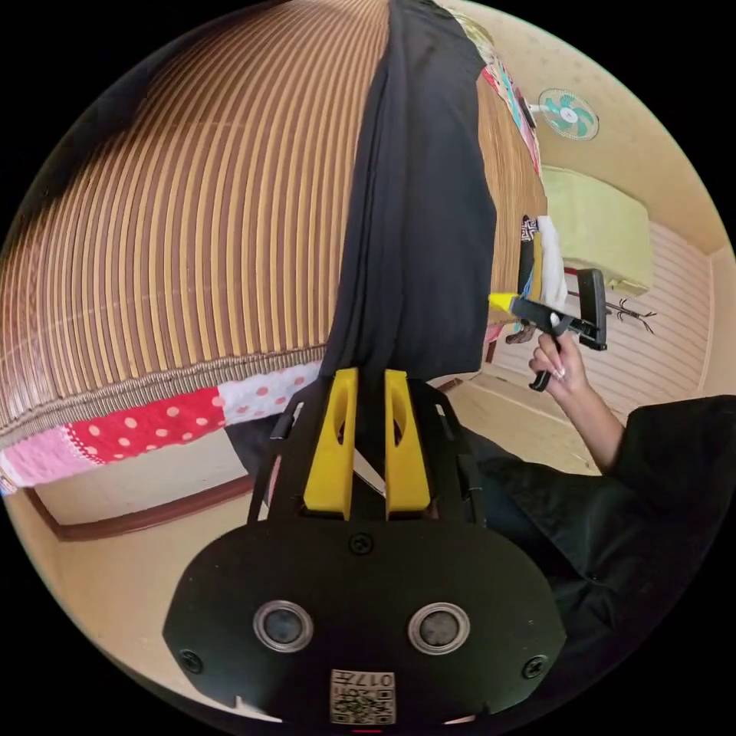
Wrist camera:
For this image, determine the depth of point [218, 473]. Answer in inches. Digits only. 31.2
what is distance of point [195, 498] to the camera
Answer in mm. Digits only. 694
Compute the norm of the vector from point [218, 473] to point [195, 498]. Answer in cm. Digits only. 18.2
